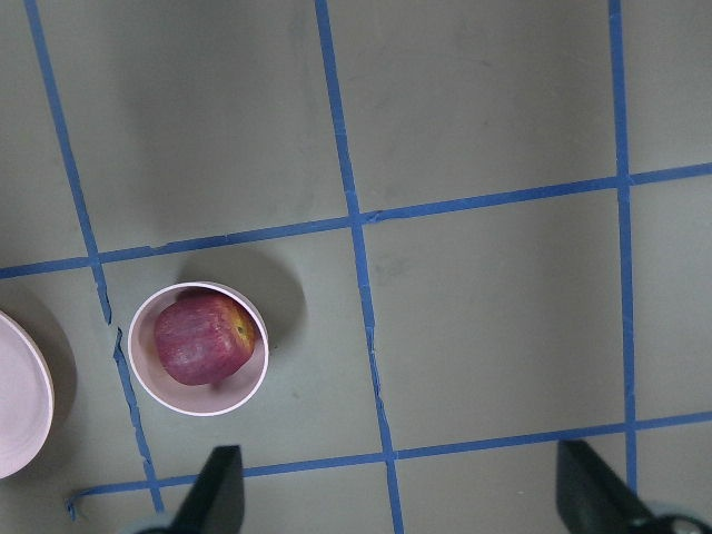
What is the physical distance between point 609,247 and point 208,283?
14.00 inches

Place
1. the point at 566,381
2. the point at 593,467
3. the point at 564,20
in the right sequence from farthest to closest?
the point at 566,381
the point at 564,20
the point at 593,467

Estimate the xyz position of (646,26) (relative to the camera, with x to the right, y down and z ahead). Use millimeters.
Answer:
(238, -200, 423)

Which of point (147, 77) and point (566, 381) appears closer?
point (147, 77)

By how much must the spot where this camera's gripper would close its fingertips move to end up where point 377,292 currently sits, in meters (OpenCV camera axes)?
(0.007, -0.036, 0.319)

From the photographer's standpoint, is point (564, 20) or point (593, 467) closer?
point (593, 467)

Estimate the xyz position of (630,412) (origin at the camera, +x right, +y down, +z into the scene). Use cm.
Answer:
(26.4, 13.9, 50.0)

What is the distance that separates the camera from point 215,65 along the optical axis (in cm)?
43.8

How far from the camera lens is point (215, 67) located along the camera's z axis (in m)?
0.44

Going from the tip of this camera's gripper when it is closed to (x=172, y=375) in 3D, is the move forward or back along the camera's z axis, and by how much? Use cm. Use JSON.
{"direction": "forward", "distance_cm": 27.8}

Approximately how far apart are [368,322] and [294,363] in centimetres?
8.4

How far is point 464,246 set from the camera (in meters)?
0.47

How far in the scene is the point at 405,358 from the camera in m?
0.49

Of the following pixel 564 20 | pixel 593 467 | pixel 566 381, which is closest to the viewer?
pixel 593 467

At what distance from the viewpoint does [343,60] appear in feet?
1.43

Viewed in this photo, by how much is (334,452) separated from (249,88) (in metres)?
0.35

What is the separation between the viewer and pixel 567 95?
0.44 metres

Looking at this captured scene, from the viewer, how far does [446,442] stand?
512 mm

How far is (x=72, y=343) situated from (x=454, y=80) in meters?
0.43

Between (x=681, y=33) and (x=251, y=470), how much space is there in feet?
1.83

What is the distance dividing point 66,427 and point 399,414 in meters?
0.34

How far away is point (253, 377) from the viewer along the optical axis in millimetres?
465

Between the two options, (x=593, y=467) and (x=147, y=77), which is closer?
(x=593, y=467)

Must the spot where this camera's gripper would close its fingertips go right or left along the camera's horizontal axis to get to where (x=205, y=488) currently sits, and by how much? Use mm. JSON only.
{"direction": "left", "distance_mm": 48}

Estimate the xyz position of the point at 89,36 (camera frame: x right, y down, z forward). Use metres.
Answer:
(-0.227, -0.197, 0.436)

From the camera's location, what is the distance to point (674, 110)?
0.44 meters

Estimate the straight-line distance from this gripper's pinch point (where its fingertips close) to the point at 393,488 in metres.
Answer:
0.40
